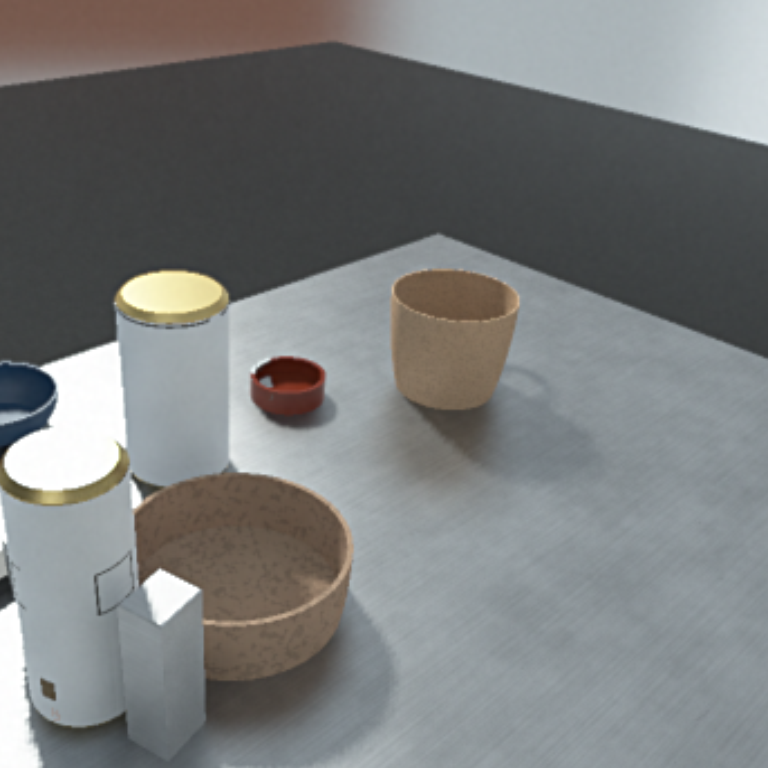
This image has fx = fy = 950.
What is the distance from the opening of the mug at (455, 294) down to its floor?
About 6.9 centimeters
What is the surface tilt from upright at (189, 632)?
About 0 degrees
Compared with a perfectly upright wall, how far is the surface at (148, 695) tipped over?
About 0 degrees
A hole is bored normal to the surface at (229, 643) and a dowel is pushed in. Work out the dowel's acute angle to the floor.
About 3 degrees
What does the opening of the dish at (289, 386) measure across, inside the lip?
About 4.9 centimeters
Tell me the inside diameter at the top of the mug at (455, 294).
About 8.9 centimeters
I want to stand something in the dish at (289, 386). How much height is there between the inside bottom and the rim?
About 1.4 centimeters
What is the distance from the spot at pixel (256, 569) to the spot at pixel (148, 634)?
About 14.4 centimeters
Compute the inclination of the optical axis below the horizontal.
About 29 degrees
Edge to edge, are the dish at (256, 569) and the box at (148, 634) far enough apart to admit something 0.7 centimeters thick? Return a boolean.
True
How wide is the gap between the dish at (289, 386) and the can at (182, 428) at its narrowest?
About 5.4 centimeters
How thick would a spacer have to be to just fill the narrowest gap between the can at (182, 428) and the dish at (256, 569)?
About 3.9 centimeters
